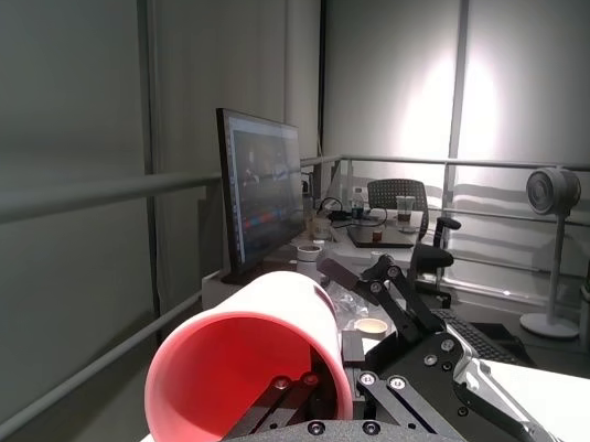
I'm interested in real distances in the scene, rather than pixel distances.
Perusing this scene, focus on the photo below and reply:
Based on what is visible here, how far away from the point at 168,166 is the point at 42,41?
492 millimetres

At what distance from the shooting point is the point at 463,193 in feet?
9.307

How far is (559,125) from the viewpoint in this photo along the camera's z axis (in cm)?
251.3

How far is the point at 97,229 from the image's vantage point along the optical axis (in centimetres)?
107.1

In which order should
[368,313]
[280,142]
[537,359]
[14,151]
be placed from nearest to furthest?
1. [14,151]
2. [368,313]
3. [280,142]
4. [537,359]

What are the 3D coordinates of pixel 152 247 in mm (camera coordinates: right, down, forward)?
(-420, 78, 1296)

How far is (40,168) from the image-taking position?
2.974 ft

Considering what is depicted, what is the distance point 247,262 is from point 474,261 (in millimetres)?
2276

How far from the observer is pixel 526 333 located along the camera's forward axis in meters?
2.455

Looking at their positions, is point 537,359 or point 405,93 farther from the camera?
point 405,93

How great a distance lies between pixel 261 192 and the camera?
44.37 inches

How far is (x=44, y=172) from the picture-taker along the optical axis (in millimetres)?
917

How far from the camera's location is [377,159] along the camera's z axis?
118.57 inches

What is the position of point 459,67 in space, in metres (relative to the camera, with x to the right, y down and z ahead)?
(1.046, -0.976, 2.698)

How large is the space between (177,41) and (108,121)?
39.2 centimetres

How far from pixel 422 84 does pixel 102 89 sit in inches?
89.18

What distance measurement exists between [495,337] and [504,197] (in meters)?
1.822

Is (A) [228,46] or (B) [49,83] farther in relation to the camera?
(A) [228,46]

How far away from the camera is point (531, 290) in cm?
273.4

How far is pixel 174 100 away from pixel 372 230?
0.905 m

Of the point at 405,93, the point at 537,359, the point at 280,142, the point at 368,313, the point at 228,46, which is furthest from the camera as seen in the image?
the point at 405,93

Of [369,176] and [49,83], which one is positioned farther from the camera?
[369,176]

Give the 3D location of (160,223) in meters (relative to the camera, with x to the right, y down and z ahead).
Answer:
(-0.400, 0.006, 1.305)
